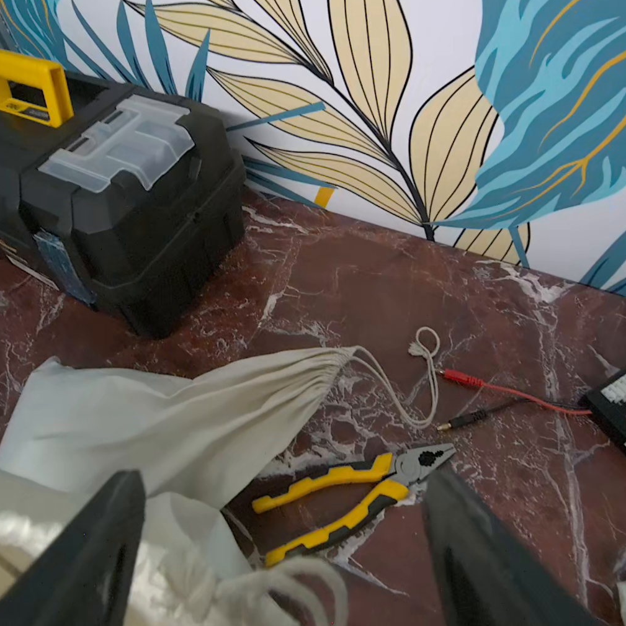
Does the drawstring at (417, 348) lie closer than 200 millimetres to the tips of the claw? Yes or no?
no

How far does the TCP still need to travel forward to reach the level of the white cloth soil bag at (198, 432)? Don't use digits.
one hundred fifty-three millimetres

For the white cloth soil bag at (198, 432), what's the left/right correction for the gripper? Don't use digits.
sixty-one millimetres to the left

